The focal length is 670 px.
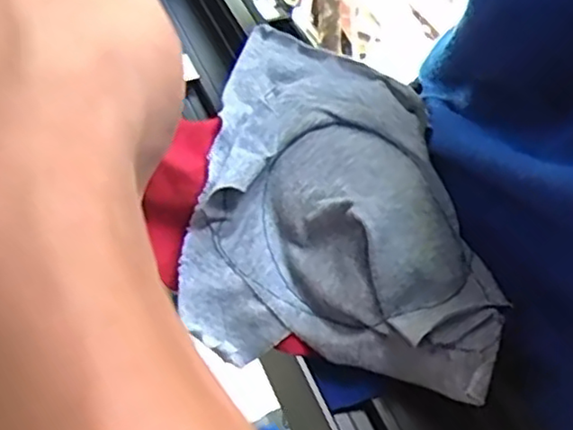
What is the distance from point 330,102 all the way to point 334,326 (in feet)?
0.307

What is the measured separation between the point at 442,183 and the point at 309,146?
54 mm

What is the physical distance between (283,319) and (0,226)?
0.168 meters

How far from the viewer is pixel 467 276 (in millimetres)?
242

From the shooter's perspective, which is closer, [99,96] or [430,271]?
[99,96]

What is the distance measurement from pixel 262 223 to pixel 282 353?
0.176ft

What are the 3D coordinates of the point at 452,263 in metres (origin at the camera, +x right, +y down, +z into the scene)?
(0.060, 0.017, 0.242)

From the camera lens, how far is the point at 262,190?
27.3cm

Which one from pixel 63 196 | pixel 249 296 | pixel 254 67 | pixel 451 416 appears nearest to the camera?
pixel 63 196

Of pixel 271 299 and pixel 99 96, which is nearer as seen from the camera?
pixel 99 96

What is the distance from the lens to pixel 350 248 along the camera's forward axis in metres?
0.242

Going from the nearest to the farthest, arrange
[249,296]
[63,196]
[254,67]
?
[63,196]
[249,296]
[254,67]

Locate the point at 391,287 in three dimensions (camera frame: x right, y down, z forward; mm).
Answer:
(37, 25, 233)

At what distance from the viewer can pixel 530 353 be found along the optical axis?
0.716 feet

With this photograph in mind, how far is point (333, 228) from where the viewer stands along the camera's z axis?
0.816 ft

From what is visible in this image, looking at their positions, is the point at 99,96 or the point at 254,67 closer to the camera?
the point at 99,96

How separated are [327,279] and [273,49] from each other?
0.119 m

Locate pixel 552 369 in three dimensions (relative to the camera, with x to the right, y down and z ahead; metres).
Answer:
(0.082, 0.047, 0.207)

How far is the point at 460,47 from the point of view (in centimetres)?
24.4

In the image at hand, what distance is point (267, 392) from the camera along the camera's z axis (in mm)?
249

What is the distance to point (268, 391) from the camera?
249mm

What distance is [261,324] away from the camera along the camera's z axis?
0.249 metres

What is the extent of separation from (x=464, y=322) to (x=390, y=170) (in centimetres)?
6.7
